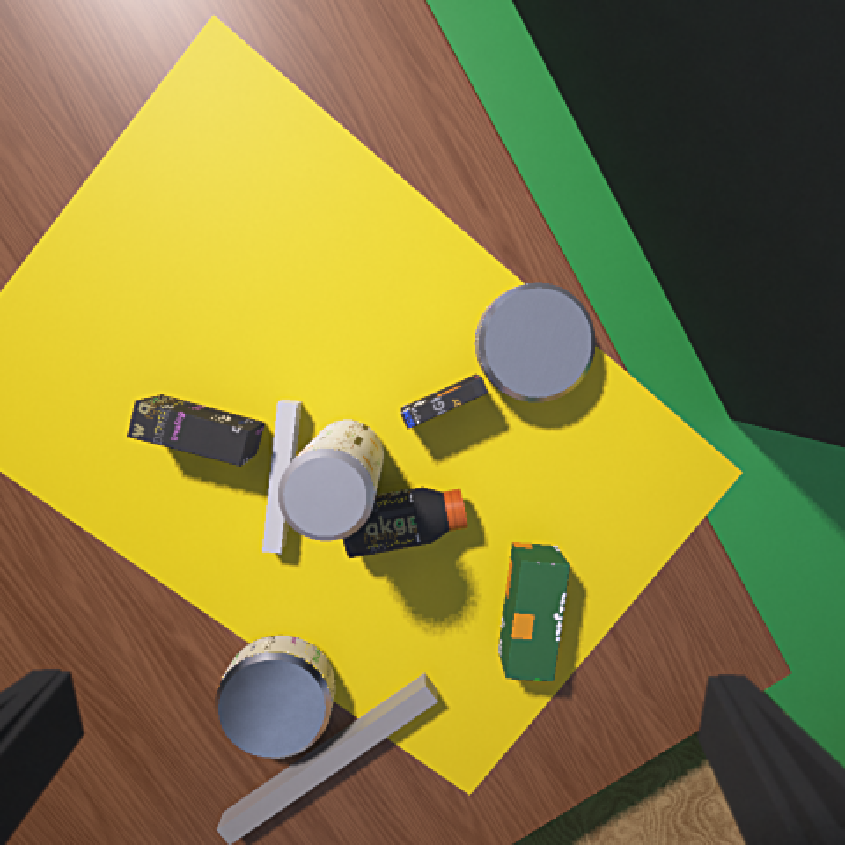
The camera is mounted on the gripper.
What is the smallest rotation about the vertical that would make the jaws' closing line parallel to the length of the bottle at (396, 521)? approximately 10°
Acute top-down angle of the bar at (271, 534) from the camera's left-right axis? approximately 83°
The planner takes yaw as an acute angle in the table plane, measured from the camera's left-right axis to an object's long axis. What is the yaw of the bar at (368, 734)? approximately 35°
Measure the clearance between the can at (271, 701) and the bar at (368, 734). approximately 0.7 in
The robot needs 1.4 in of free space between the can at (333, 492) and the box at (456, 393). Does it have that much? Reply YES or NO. NO
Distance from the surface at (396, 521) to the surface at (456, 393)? approximately 4.0 in
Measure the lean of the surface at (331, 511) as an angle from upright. approximately 90°
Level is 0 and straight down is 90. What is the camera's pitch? approximately 82°
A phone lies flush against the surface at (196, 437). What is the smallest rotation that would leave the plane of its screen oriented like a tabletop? approximately 0°
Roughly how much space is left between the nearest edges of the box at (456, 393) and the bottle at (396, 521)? approximately 1.9 in
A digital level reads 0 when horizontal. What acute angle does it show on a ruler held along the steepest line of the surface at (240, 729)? approximately 0°
